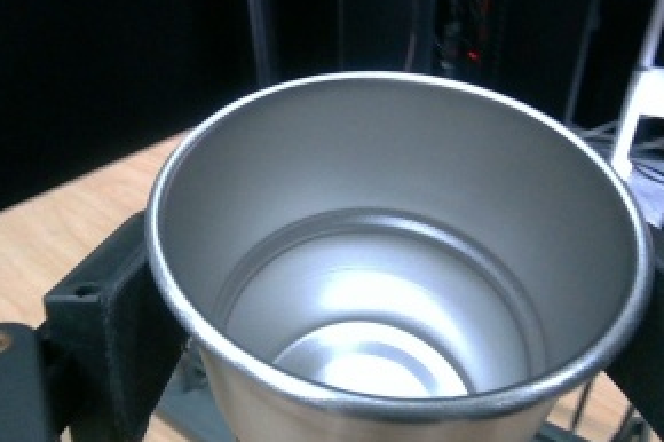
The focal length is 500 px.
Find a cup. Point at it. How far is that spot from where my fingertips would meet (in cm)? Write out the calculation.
Where the fingertips would meet: pixel (368, 237), depth: about 11.2 cm
Cup: pixel (394, 278), depth: about 12.8 cm
Forward = object depth - fingertip depth = 12.8 - 11.2 = 1.6 cm
Right of the fingertips: about 0.8 cm
Down from the fingertips: about 1.2 cm
Distance = sqrt(forward^2 + right^2 + down^2) = sqrt(1.6^2 + 0.8^2 + 1.2^2) = 2.2 cm
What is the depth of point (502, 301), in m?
0.11
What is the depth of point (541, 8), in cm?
166.9
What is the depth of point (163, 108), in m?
1.33
